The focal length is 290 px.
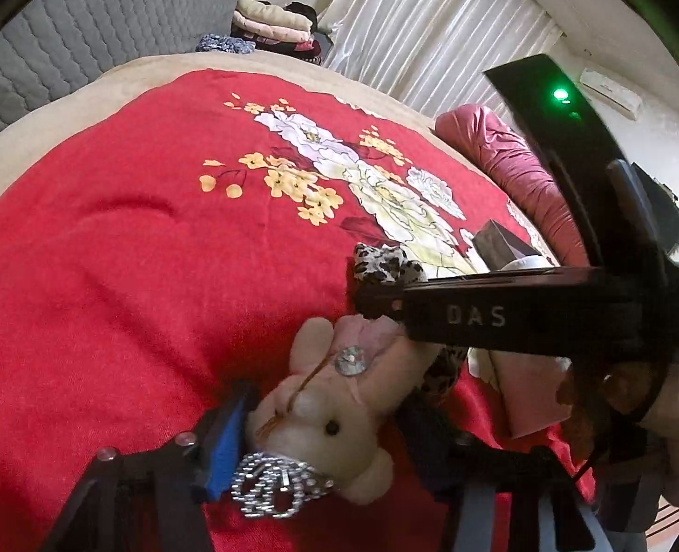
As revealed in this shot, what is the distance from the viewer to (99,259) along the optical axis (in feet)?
0.342

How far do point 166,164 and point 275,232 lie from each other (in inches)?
4.09

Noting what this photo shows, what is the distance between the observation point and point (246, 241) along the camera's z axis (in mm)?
160

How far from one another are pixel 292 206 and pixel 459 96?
3.173 metres

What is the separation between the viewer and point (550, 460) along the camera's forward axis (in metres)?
0.056

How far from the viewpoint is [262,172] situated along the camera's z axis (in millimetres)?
217

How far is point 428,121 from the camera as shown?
1374 mm

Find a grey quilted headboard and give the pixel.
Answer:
(40, 62)

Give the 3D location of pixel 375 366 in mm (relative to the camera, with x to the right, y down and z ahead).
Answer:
(13, 32, 99)

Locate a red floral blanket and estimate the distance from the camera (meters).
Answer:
[119,262], 0.110 meters

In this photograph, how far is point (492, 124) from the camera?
95.2 cm

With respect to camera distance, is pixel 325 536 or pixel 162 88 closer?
pixel 325 536

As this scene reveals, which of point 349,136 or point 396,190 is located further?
point 349,136

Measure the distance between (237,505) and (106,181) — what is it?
201 mm

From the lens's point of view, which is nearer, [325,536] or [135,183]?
[325,536]

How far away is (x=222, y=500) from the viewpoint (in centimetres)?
7.0

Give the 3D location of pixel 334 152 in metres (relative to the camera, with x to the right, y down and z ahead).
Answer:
(-0.005, -0.159, 0.343)

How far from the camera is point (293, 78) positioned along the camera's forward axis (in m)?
0.641

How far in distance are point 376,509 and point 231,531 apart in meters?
0.060
